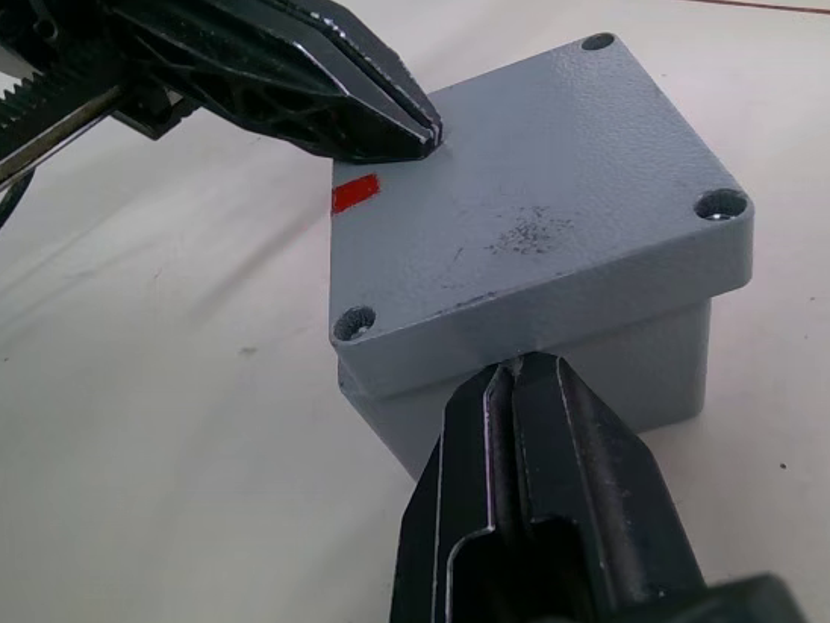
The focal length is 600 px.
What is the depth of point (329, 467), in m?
0.139
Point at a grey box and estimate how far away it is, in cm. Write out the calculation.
Position in the image: (573, 226)
Edges: (330, 290), (751, 207)
Apparent size = sqrt((751 - 330)^2 + (290 - 207)^2) = 429 px
Physical size: about 6.8 cm
Depth = focal length * physical size / apparent size = 600 * 6.8 / 429 = 9.5 cm
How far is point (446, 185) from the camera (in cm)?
11.2
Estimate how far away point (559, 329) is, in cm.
9.7
